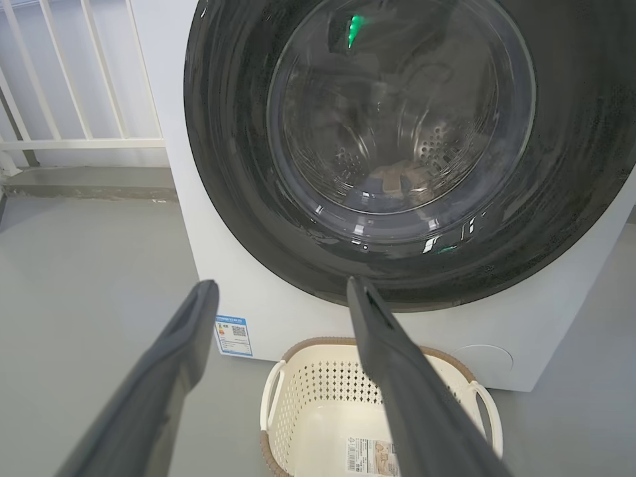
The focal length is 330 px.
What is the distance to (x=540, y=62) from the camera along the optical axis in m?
0.293

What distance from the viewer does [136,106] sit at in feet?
3.321

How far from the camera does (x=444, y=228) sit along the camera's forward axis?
0.413 meters

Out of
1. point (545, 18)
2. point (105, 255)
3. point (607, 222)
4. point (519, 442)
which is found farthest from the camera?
point (105, 255)

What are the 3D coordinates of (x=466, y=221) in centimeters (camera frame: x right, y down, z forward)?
(17.4, -2.0, 39.5)

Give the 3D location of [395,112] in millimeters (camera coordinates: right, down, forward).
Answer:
(88, -145, 376)

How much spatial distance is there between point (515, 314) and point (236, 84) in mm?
472

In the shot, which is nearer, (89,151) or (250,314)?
(250,314)

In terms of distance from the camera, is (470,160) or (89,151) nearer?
(470,160)

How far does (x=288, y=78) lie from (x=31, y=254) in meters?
1.076

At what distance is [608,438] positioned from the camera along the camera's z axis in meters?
0.503

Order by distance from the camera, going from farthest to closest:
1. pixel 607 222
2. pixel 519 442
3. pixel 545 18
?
pixel 519 442 > pixel 607 222 > pixel 545 18

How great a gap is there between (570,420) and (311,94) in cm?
63.2

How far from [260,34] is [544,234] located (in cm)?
36.2

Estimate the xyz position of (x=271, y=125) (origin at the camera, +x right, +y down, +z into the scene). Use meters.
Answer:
(-0.056, -0.137, 0.385)

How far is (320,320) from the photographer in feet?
1.740

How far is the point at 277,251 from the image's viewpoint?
16.78 inches

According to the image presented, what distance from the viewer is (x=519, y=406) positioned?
0.552 m

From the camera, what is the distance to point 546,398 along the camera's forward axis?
563mm

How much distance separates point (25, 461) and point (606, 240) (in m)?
0.876

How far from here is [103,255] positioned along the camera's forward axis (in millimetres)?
918

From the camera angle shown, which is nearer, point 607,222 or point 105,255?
point 607,222

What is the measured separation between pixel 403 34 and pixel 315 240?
0.818 ft
